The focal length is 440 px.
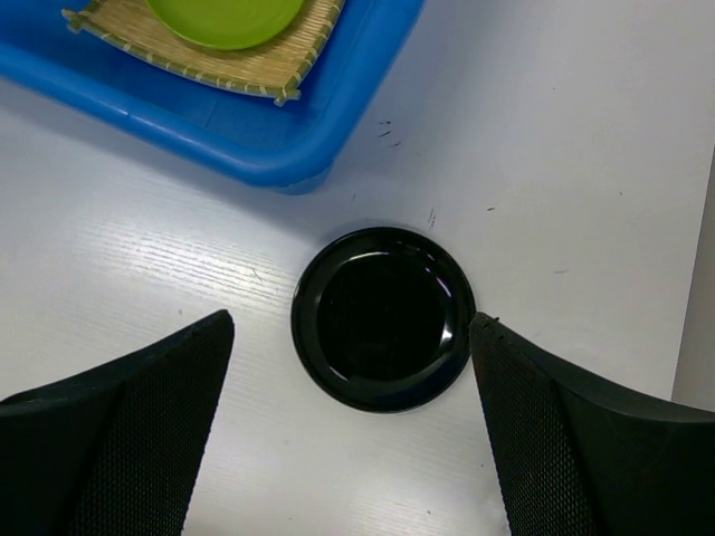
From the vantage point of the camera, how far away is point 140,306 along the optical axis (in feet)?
1.217

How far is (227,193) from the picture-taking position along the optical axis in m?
0.384

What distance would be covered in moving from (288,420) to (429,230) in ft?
0.648

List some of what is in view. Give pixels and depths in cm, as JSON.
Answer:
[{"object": "dish", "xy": [382, 318], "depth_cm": 35.8}]

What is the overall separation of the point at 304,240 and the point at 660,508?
0.338 meters

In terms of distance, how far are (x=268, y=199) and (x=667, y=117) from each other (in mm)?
367

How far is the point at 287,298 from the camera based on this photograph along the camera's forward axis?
14.63 inches

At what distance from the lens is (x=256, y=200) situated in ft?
1.258

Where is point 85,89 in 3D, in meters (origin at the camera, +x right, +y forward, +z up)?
(-0.162, 0.249, 0.101)

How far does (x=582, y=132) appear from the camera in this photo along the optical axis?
39.1 cm

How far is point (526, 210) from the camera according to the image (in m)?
0.382

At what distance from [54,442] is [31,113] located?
0.450 meters

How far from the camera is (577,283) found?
0.373 metres

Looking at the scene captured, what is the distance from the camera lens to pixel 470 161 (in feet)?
1.273

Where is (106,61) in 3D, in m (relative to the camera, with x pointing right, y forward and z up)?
(-0.241, 0.400, 0.187)

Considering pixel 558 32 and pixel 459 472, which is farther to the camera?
pixel 558 32
